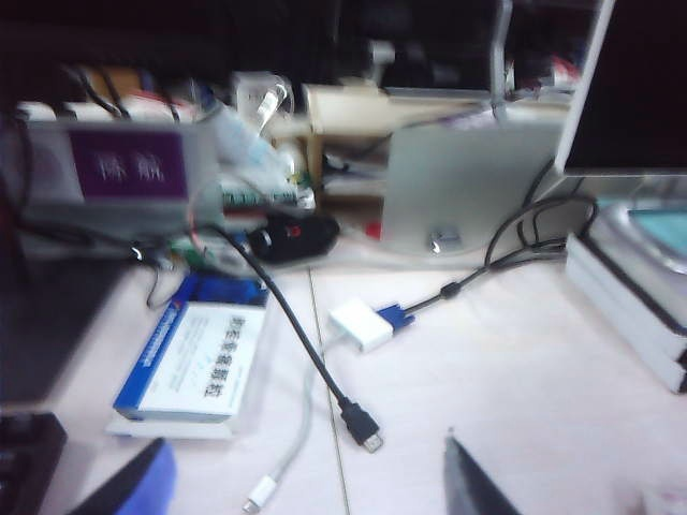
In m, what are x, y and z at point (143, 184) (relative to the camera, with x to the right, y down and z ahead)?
(-0.229, -0.082, 0.536)

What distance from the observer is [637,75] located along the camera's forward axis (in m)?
0.375

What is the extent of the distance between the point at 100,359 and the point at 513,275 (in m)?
0.463

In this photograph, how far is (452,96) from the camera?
79.2 centimetres

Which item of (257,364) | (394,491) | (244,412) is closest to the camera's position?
(394,491)

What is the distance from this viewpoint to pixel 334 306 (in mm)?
528

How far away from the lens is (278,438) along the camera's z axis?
1.245ft

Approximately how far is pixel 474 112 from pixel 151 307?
0.454 m

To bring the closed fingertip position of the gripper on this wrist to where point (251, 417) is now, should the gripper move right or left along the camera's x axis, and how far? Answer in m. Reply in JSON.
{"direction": "left", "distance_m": 0.072}

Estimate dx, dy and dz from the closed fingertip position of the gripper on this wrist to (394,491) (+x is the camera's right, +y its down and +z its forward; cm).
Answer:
(3.9, 12.8, 25.3)

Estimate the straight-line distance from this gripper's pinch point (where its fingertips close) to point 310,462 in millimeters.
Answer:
293

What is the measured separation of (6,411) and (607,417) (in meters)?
0.487

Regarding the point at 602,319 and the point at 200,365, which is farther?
the point at 602,319

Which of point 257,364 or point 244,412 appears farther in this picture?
point 257,364

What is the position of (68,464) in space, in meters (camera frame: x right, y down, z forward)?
(-0.203, 0.147, 0.349)

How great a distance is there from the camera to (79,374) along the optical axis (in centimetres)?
42.2

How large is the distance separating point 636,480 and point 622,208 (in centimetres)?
30.2

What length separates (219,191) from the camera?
578 mm

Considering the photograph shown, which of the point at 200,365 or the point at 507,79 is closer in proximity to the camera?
the point at 200,365

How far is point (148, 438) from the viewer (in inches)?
14.62

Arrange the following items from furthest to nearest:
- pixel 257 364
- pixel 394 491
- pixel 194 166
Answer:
1. pixel 194 166
2. pixel 257 364
3. pixel 394 491

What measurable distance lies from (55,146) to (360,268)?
35.1 centimetres

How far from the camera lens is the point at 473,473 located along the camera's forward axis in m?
0.086

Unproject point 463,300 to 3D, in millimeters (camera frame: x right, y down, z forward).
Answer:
(126, 48, 554)

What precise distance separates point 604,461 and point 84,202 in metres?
0.561

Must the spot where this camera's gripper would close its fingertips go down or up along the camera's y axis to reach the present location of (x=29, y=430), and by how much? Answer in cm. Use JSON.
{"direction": "down", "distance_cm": 7.6}

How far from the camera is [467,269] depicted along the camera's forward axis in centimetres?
61.0
